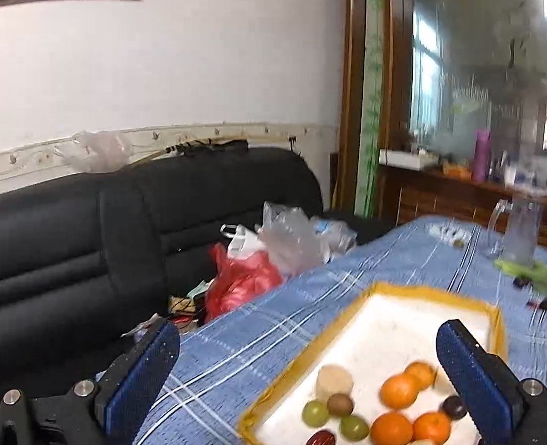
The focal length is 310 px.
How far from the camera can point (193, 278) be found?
37.88 inches

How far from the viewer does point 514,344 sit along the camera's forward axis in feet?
0.928

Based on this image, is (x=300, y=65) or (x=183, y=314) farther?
(x=300, y=65)

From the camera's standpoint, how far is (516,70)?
2.993ft

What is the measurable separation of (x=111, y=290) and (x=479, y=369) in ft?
3.076

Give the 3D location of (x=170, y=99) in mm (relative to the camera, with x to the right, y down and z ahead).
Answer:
(-438, -503, 1139)

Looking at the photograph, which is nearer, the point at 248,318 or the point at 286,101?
the point at 248,318

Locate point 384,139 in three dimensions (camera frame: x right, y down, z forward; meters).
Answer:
(0.541, -0.419, 1.399)

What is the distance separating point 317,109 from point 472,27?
1.025 metres

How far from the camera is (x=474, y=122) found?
1160 millimetres

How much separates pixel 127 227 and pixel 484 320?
933mm

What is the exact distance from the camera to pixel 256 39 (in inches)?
52.12

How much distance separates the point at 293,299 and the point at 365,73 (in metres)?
1.536

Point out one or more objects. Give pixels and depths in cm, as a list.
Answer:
- black sofa [63, 245]: 73.6 cm

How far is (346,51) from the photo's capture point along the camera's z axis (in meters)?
1.438

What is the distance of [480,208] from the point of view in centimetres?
106.7

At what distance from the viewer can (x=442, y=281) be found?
0.452 metres

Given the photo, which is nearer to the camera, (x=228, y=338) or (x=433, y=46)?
(x=228, y=338)
